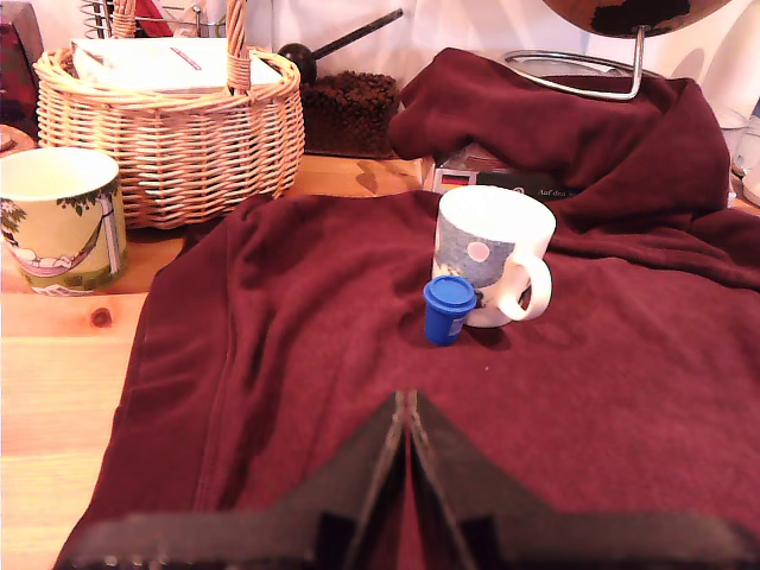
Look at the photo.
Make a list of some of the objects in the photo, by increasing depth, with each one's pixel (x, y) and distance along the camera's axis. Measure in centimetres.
- yellow patterned cup: [63, 225], 34.6 cm
- dark red cloth: [263, 348], 34.8 cm
- white mug: [496, 239], 35.4 cm
- small blue container: [449, 299], 35.7 cm
- wicker basket: [182, 159], 40.8 cm
- white box: [158, 64], 43.0 cm
- black coffee scoop: [299, 54], 58.6 cm
- coffee bean container: [347, 113], 61.2 cm

